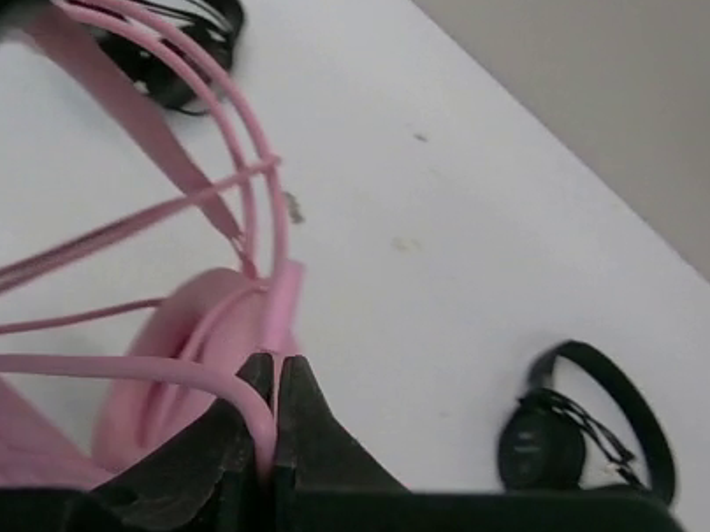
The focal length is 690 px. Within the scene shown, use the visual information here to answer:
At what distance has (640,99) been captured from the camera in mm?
679

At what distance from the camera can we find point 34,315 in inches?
17.48

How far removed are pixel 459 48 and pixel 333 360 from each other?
40.3cm

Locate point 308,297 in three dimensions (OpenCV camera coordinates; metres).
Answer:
(-0.037, 0.025, 0.541)

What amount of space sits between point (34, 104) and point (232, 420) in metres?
0.49

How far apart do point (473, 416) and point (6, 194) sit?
39.2cm

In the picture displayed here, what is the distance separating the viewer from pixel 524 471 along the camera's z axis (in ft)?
1.69

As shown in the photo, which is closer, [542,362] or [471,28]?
[542,362]

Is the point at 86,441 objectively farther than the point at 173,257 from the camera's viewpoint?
No

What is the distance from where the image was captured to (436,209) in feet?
2.10

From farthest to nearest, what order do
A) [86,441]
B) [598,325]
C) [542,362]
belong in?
[598,325] > [542,362] > [86,441]

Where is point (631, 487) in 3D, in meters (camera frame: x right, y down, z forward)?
(0.203, 0.163, 0.516)

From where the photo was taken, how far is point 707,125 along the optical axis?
0.66 m

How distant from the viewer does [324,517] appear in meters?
0.03

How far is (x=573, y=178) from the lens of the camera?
29.05 inches

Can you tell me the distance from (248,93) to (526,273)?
300 mm

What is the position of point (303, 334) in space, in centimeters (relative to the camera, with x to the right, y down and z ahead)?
(-4.0, 5.2, 52.5)

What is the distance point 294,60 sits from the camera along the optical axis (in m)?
0.64

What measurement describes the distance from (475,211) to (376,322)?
16.8 centimetres

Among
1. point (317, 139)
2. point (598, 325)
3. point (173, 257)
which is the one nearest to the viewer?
point (173, 257)

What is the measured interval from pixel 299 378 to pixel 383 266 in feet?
1.52

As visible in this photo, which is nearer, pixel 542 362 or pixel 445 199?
pixel 542 362

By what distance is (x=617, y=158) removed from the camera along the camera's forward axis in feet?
2.40
